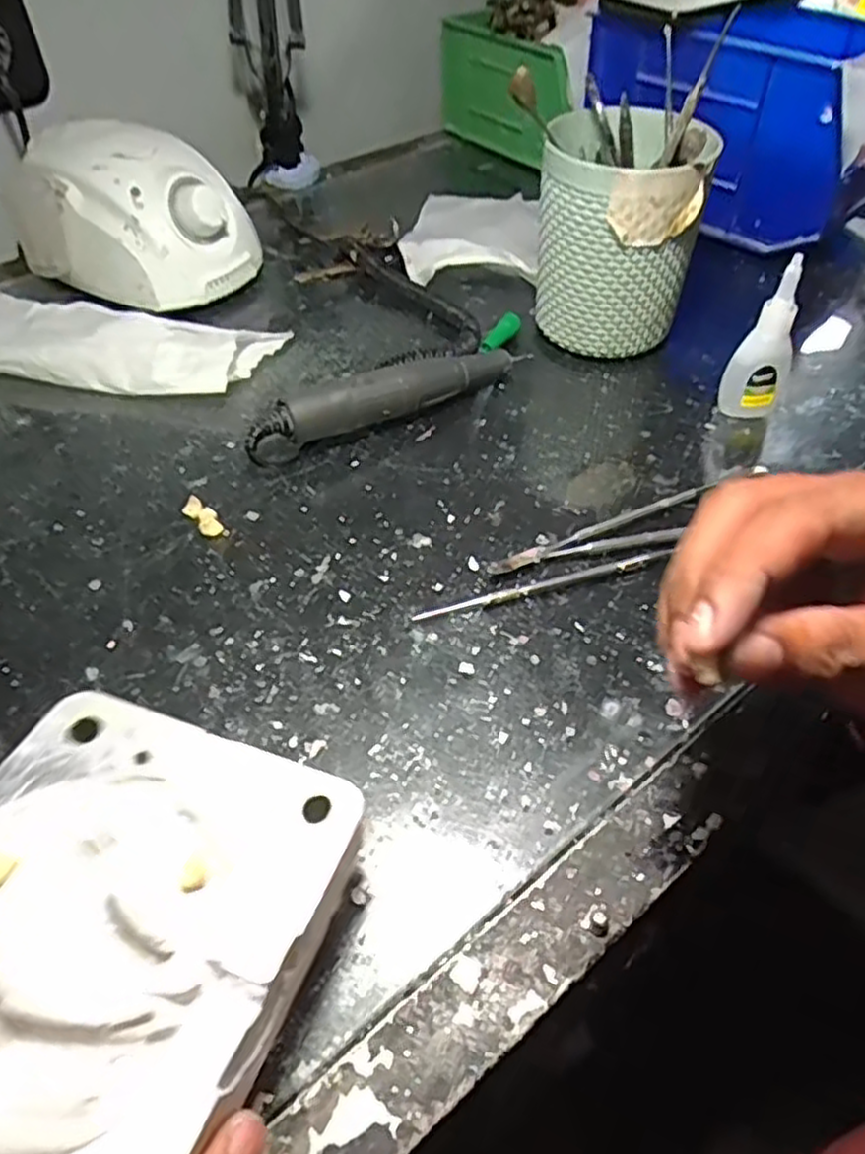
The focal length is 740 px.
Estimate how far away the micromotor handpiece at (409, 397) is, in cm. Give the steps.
Endpoints: (286, 422), (513, 361)
True size ≈ 13.6 cm
Apparent size = sqrt((513 - 286)^2 + (422 - 361)^2) = 235 px
Depth = focal length * true size / apparent size = 740 * 13.6 / 235 = 42.8 cm
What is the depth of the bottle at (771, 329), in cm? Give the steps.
Endpoints: (803, 255), (727, 417)
True size ≈ 9.8 cm
Apparent size = sqrt((803 - 727)^2 + (417 - 255)^2) = 179 px
Depth = focal length * true size / apparent size = 740 * 9.8 / 179 = 40.5 cm
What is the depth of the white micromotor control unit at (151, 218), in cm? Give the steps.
Endpoints: (14, 220), (253, 221)
True size ≈ 16.3 cm
Apparent size = sqrt((253 - 14)^2 + (221 - 220)^2) = 239 px
Depth = focal length * true size / apparent size = 740 * 16.3 / 239 = 50.5 cm
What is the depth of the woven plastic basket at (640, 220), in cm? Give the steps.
Endpoints: (632, 107), (631, 358)
True size ≈ 14.9 cm
Apparent size = sqrt((632 - 631)^2 + (358 - 107)^2) = 251 px
Depth = focal length * true size / apparent size = 740 * 14.9 / 251 = 43.9 cm
